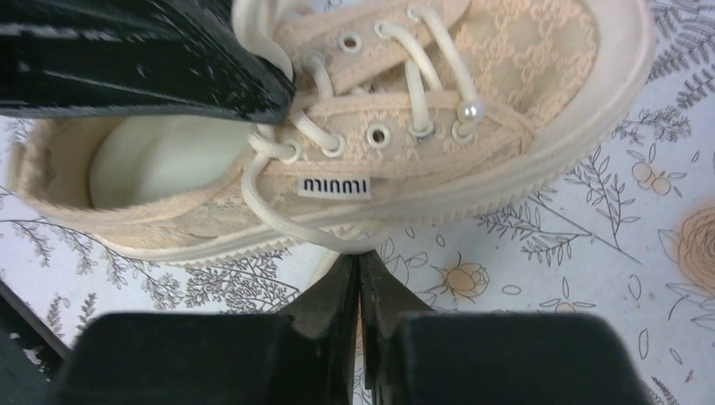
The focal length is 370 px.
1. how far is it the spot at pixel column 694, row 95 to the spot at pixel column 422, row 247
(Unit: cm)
About 15 centimeters.
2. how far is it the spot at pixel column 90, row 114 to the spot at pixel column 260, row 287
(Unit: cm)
About 11 centimeters.
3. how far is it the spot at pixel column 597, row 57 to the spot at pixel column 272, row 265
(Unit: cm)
About 16 centimeters.
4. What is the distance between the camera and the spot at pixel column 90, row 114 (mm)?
99 millimeters or so.
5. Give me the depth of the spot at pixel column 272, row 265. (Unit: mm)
184 millimeters or so.
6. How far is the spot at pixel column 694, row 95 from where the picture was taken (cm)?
The depth is 18 centimeters.
